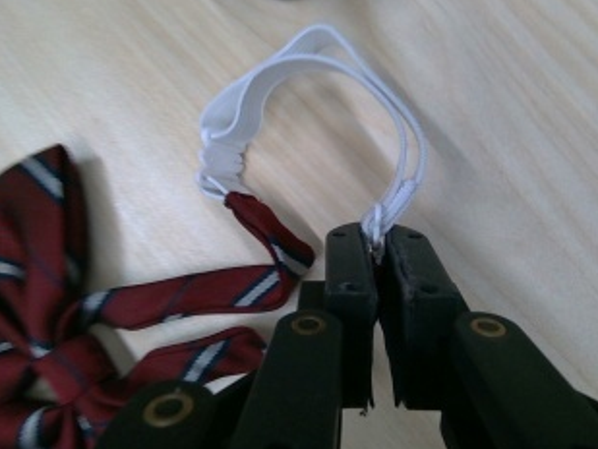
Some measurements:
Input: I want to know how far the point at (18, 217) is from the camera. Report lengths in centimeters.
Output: In this image, the depth of the point at (18, 217) is roughly 13.5 centimetres.
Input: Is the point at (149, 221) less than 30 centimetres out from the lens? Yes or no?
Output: Yes.
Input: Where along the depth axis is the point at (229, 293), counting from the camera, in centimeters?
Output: From where the picture was taken, the point at (229, 293) is about 13.1 centimetres away.
